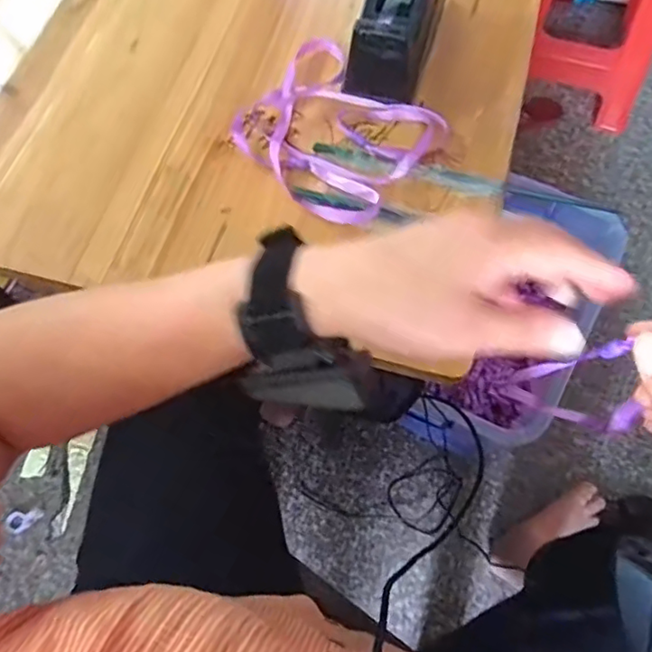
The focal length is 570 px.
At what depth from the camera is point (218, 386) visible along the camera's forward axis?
0.659 meters

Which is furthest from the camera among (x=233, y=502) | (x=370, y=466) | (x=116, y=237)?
(x=370, y=466)

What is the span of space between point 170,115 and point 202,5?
0.473 ft

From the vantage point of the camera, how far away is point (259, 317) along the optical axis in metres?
0.260

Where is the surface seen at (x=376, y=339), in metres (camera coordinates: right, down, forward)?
(0.023, 0.006, 0.262)

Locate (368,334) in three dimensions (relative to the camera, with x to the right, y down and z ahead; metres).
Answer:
(0.020, 0.004, 0.263)

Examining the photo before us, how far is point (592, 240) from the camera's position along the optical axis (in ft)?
3.247

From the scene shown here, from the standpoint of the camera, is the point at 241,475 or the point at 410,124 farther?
the point at 241,475

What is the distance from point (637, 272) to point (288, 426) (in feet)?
2.783

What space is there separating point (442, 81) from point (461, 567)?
2.663 ft

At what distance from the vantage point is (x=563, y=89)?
4.747 feet

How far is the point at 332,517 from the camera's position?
1037 millimetres

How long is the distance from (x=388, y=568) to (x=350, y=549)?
0.074 m

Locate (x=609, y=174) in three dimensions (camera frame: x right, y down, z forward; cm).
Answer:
(67.7, -36.2, 135.3)

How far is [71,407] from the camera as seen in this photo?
315mm

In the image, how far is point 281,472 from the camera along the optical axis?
1067mm

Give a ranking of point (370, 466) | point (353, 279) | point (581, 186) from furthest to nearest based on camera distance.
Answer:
point (581, 186) → point (370, 466) → point (353, 279)

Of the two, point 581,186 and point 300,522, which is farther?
point 581,186

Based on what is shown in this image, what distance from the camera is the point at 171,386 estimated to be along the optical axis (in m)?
0.320

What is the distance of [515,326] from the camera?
26.4cm

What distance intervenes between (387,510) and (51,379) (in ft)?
2.742

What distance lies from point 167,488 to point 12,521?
2.015 feet
